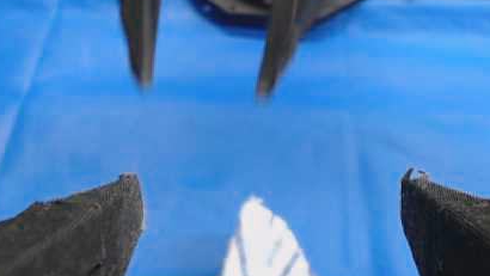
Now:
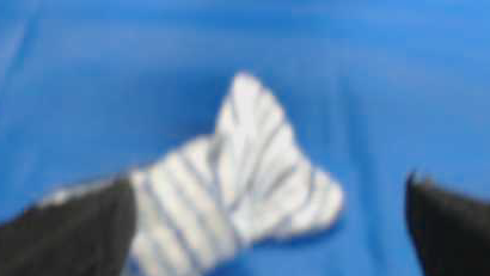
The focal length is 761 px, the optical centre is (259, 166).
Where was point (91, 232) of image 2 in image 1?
on the gripper
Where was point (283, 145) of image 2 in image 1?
out of view
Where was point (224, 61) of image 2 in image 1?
[233, 151]
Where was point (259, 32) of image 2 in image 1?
[272, 109]
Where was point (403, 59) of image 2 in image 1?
[431, 137]
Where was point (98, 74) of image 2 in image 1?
[96, 176]
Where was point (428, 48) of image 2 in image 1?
[459, 121]
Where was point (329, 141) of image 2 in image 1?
[349, 259]
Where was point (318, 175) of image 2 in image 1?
out of view
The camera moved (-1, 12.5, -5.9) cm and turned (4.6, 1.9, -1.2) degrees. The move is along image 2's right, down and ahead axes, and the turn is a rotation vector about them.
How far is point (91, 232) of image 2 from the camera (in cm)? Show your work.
In image 1: it moves with the camera, so can't triangulate
Estimated depth ~ 13.3 cm
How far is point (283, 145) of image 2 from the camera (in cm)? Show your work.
In image 1: out of view, so can't triangulate
Estimated depth ~ 52.4 cm
